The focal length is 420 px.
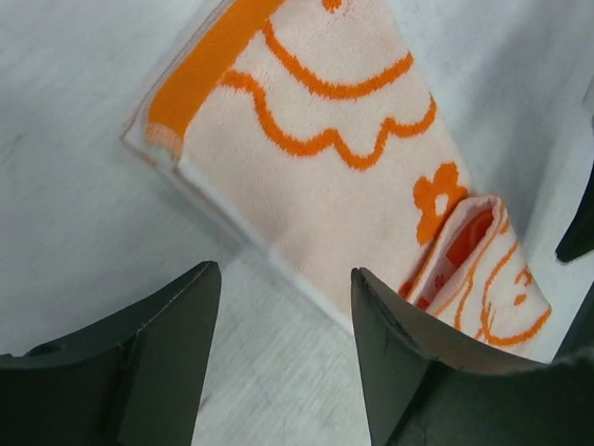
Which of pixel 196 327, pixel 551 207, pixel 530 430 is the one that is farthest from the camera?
pixel 551 207

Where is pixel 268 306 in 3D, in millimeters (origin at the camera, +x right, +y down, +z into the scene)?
(-13, 39, 193)

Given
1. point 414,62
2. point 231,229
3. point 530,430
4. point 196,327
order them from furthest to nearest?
point 414,62, point 231,229, point 196,327, point 530,430

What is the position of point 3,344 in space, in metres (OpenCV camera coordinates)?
(-0.095, 0.039, 0.131)

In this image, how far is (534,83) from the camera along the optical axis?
30.4 cm

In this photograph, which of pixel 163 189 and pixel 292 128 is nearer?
pixel 163 189

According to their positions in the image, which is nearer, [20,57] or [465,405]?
[465,405]

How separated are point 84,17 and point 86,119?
31 mm

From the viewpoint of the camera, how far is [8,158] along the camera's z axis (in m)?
0.124

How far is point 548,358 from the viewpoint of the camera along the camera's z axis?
1.399 ft

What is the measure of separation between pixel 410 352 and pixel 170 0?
0.454 ft

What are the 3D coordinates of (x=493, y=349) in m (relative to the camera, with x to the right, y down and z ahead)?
(0.037, 0.024, 0.077)

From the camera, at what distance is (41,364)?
5.9 centimetres

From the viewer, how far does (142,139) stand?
0.146 meters

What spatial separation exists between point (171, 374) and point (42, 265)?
0.067 metres

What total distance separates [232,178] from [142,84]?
0.155ft

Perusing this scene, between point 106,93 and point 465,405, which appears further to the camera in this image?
point 106,93

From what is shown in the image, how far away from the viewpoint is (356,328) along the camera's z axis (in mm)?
140

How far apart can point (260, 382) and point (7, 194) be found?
133 mm

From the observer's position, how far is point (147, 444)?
0.085 metres

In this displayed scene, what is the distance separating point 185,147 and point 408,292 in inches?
6.37

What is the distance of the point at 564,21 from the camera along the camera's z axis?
313 mm

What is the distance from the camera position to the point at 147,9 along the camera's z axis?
0.140 m
